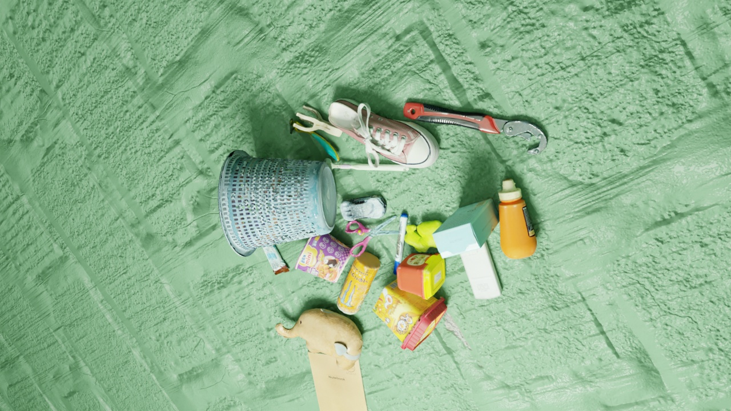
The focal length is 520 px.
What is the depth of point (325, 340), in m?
1.231
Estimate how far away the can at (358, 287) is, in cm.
118.3
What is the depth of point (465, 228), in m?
0.936
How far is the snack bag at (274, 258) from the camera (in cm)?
127.6
